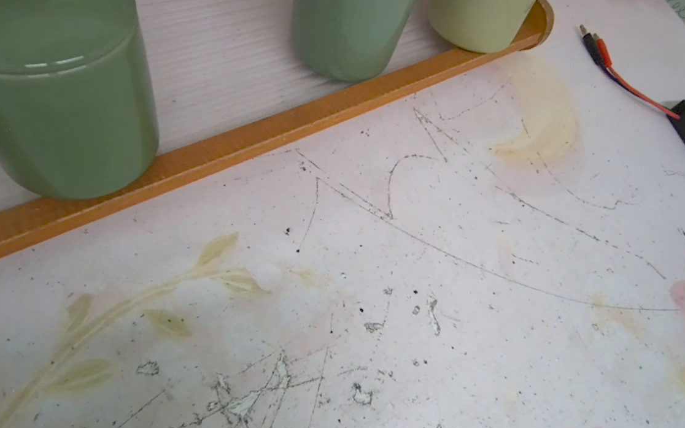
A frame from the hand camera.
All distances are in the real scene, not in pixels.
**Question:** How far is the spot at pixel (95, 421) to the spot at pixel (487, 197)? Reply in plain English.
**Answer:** Just about 0.278 m.

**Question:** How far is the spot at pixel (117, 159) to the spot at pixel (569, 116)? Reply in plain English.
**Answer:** Just about 0.371 m.

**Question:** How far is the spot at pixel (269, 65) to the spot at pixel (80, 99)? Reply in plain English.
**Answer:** Just about 0.160 m.

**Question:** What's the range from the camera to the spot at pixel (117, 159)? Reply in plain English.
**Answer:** Somewhere near 0.197 m.

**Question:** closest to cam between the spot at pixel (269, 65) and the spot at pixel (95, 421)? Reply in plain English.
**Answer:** The spot at pixel (95, 421), I think.

